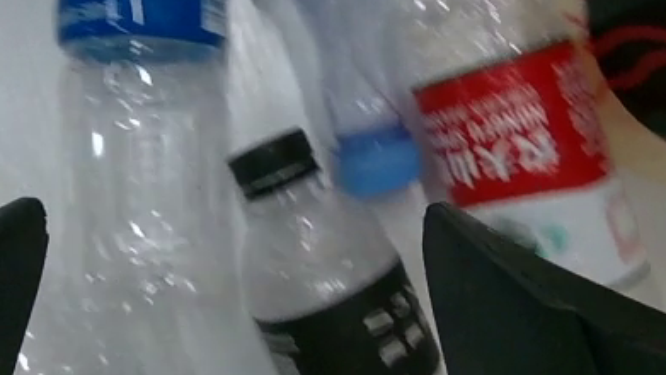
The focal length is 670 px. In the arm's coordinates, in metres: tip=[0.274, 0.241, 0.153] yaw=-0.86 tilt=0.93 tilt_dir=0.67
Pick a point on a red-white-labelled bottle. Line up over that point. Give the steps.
Red-white-labelled bottle: pixel (489, 65)
Spot straight below the gripper: (227, 192)
Offset right in the picture: about 0.092 m
Offset up in the picture: about 0.047 m
Picture right, in the arm's axes = (cos(yaw), sin(yaw)) = (cos(-0.86), sin(-0.86)) = (0.652, -0.758)
Picture up, in the arm's axes = (-sin(yaw), cos(yaw)) = (0.758, 0.652)
Move = offset right * picture right + offset up * picture up = 0.092 * (0.652, -0.758) + 0.047 * (0.758, 0.652) = (0.096, -0.039) m
New position = tip + move = (0.274, 0.241) + (0.096, -0.039) = (0.370, 0.202) m
Distance to move = sqrt(0.096^2 + (-0.039)^2) = 0.104 m
Already lined up (within 0.02 m)? 0.104 >= 0.02, so no
